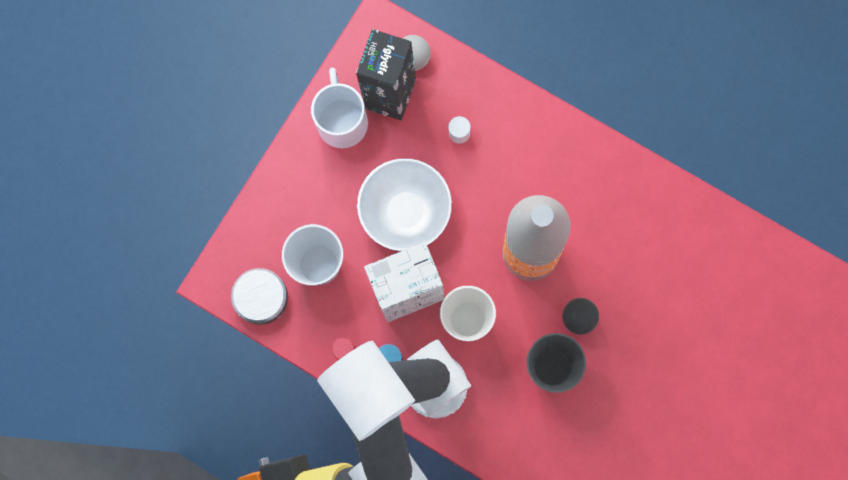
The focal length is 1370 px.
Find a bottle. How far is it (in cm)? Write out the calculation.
Pixel: (535, 237)
Edges: (506, 232), (564, 244)
Span in the image = sqrt((564 - 506)^2 + (244 - 232)^2) = 59 px
Actual span: about 8.2 cm
Distance from the camera = focal length * actual span / span in the image = 1370 * 8.2 / 59 = 190.4 cm
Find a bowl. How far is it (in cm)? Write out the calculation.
Pixel: (404, 204)
Edges: (358, 205), (450, 205)
Span in the image = 450 - 358 = 92 px
Actual span: about 14.3 cm
Distance from the camera = focal length * actual span / span in the image = 1370 * 14.3 / 92 = 212.9 cm
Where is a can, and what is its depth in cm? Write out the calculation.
Pixel: (259, 296)
Edges: (240, 277), (279, 316)
Span in the image = sqrt((279 - 240)^2 + (316 - 277)^2) = 55 px
Actual span: about 8.7 cm
Distance from the camera = focal length * actual span / span in the image = 1370 * 8.7 / 55 = 216.7 cm
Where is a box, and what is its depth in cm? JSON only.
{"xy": [386, 74], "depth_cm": 199.4}
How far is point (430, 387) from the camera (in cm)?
173.0
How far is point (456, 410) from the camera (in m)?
2.099
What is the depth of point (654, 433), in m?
2.092
